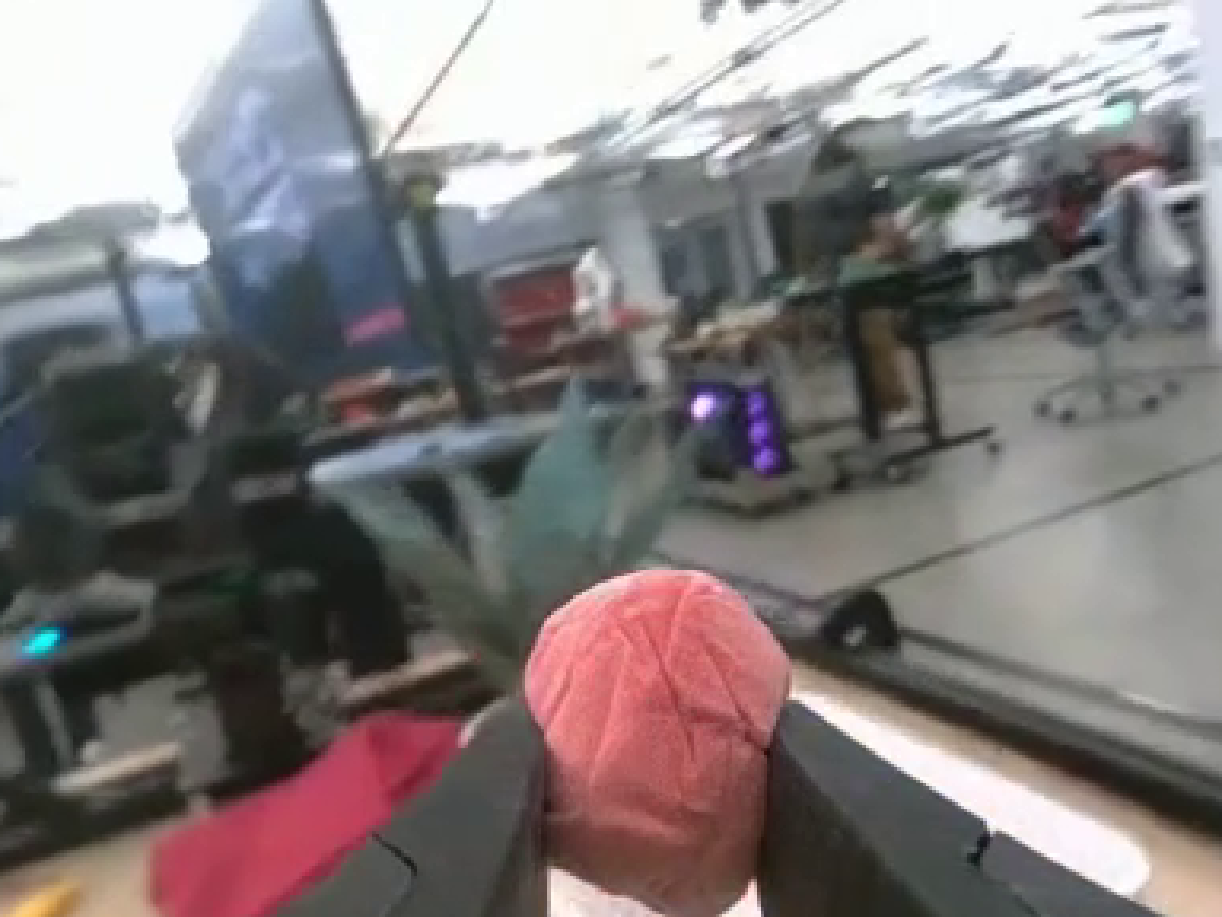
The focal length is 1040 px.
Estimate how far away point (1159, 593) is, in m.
2.939
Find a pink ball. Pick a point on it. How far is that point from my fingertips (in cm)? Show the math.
Where the fingertips would meet: at (647, 739), depth ~ 10.9 cm
Pink ball: at (660, 667), depth ~ 10.2 cm
Ahead = object depth - fingertip depth = 10.2 - 10.9 = -0.7 cm
Right of the fingertips ~ 0.1 cm
Down from the fingertips ~ -0.8 cm
Straight-line distance = sqrt(ahead**2 + right**2 + down**2) = sqrt((-0.7)**2 + 0.1**2 + (-0.8)**2) = 1.1 cm
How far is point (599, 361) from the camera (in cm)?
557.1
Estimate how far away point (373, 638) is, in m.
1.133
